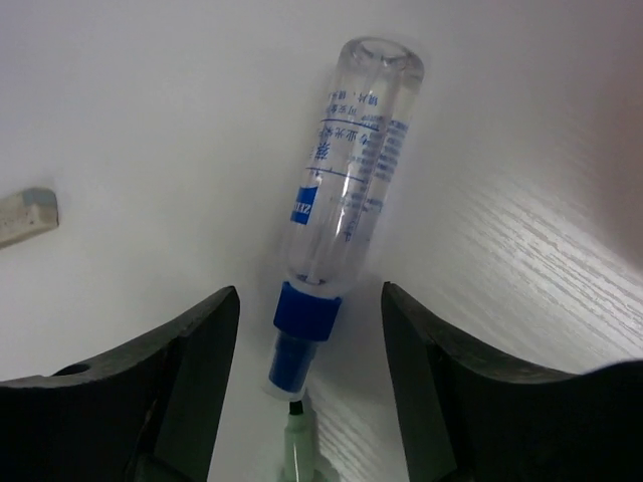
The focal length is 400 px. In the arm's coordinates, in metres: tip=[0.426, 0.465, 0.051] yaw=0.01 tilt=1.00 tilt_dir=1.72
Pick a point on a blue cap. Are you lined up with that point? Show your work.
Blue cap: pixel (304, 316)
Spot straight below the gripper: (309, 295)
Error right in the image: about 0.002 m
Error up in the image: about -0.008 m
Image right, in the arm's axes = (cos(yaw), sin(yaw)) = (cos(0.01), sin(0.01)) = (1.000, 0.010)
Image up, in the arm's axes = (-sin(yaw), cos(yaw)) = (-0.010, 1.000)
Move = error right * image right + error up * image up = 0.002 * (1.000, 0.010) + (-0.008) * (-0.010, 1.000) = (0.002, -0.008) m
Goal = tip + move = (0.426, 0.465) + (0.002, -0.008) = (0.428, 0.457) m
Distance to move = sqrt(0.002^2 + (-0.008)^2) = 0.008 m
Lined up (within 0.02 m)? 0.008 < 0.02, so yes
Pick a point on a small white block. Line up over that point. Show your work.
Small white block: pixel (30, 211)
Spot straight below the gripper: (309, 295)
Error right in the image: about -0.136 m
Error up in the image: about 0.040 m
Image right, in the arm's axes = (cos(yaw), sin(yaw)) = (cos(0.01), sin(0.01)) = (1.000, 0.010)
Image up, in the arm's axes = (-sin(yaw), cos(yaw)) = (-0.010, 1.000)
Move = error right * image right + error up * image up = -0.136 * (1.000, 0.010) + 0.040 * (-0.010, 1.000) = (-0.136, 0.039) m
Goal = tip + move = (0.426, 0.465) + (-0.136, 0.039) = (0.290, 0.504) m
Distance to move = sqrt((-0.136)^2 + 0.039^2) = 0.141 m
Lined up to begin with (within 0.02 m)? 0.141 >= 0.02, so no
